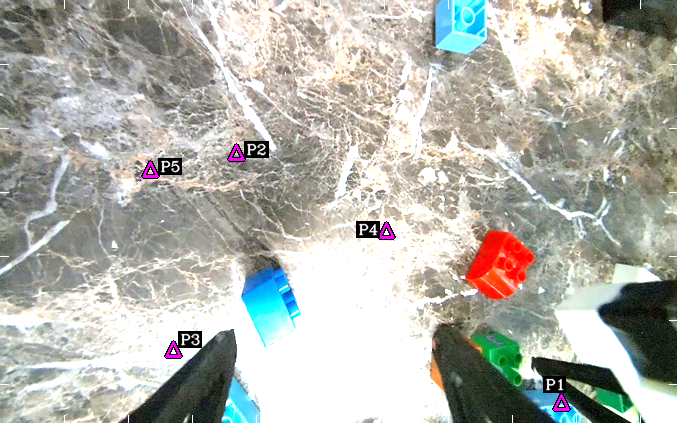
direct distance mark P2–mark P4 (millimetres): 121
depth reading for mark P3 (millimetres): 147
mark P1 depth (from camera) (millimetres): 215
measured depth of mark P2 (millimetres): 157
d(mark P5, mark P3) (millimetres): 105
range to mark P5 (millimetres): 144
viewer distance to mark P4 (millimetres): 186
